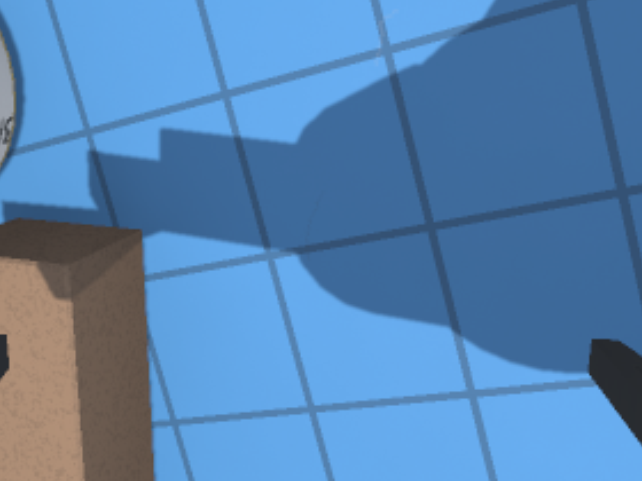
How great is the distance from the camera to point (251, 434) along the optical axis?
0.185 metres

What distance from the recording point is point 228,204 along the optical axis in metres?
0.170

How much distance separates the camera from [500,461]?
0.547ft

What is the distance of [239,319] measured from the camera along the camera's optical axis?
178 millimetres

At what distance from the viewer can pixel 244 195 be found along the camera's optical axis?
16.8cm

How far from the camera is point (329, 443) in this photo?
17.9cm

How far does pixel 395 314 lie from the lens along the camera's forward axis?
6.49 inches

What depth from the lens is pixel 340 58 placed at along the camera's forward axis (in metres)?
0.153

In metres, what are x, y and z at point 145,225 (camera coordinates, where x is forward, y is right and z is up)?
(0.179, -0.043, 0.004)

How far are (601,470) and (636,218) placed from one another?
55mm

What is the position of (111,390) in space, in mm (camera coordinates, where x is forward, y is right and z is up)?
(173, -48, -34)

